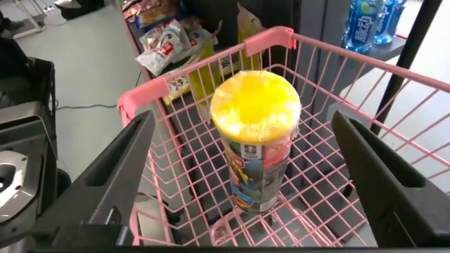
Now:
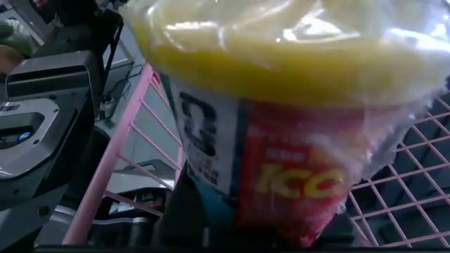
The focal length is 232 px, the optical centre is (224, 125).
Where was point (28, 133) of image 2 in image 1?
[2, 183]
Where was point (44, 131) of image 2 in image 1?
[21, 177]
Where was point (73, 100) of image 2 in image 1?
[34, 148]
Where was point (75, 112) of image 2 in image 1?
[42, 156]
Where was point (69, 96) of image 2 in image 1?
[28, 145]
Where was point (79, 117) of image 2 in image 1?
[46, 160]
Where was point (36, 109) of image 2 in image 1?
[4, 161]
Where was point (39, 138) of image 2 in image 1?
[20, 184]
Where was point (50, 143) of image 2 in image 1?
[31, 186]
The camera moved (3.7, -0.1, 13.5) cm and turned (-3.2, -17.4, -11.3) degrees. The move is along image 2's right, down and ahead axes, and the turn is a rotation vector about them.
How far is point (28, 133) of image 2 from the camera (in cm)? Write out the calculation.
In image 1: (2, 183)
Lens distortion: small
Corrected for the turn = (2, 183) rotated by (3.2, 17.4, 11.3) degrees = (106, 130)
Shift in x = 106 - 28 = 78 px
Pixels from centre = 106 - 224 = -118 px
Depth = (focal length * move right - pixels from centre * move ahead) / shift = (232 * 3.7 - (-118) * 13.5) / 78 = (858.4 - (-1593)) / 78 = 2451.4 / 78 = 31.4 cm
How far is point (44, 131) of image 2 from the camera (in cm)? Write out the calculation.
In image 1: (21, 177)
Lens distortion: small
Corrected for the turn = (21, 177) rotated by (3.2, 17.4, 11.3) degrees = (119, 128)
Shift in x = 119 - 44 = 75 px
Pixels from centre = 119 - 224 = -105 px
Depth = (focal length * move right - pixels from centre * move ahead) / shift = (232 * 3.7 - (-105) * 13.5) / 75 = (858.4 - (-1417.5)) / 75 = 2275.9 / 75 = 30.3 cm
